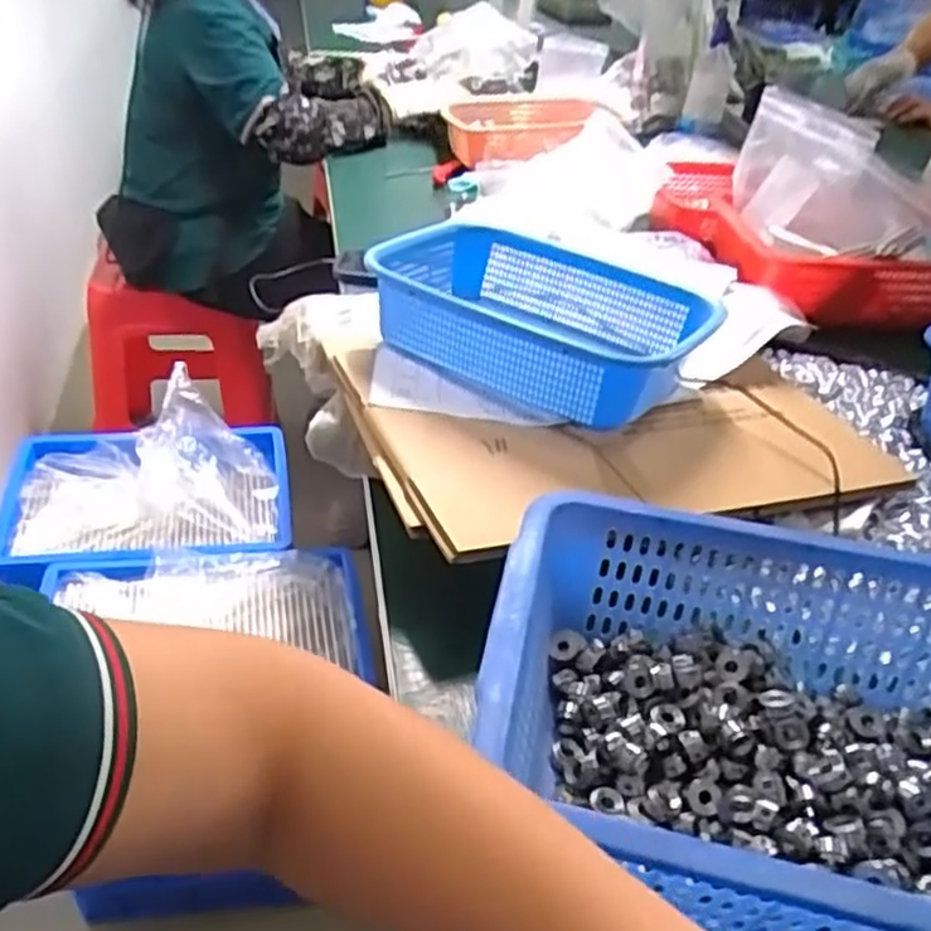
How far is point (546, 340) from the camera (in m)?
0.727
